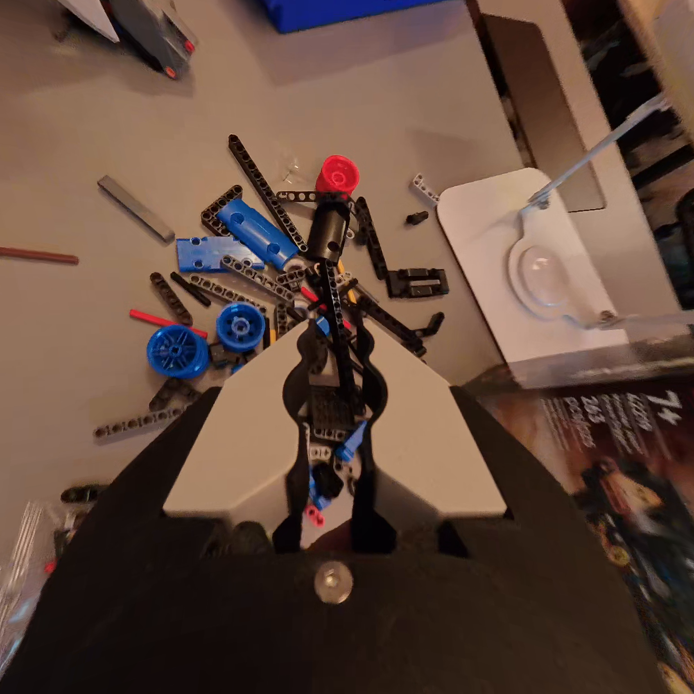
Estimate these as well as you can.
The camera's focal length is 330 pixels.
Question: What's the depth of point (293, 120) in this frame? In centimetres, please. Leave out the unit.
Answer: 28.0

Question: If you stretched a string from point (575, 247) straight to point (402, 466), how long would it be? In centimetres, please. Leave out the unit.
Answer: 39.8

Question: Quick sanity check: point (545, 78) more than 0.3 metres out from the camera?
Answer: Yes

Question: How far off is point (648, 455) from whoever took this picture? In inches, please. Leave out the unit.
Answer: 6.0

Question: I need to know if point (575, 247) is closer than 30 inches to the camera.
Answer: Yes

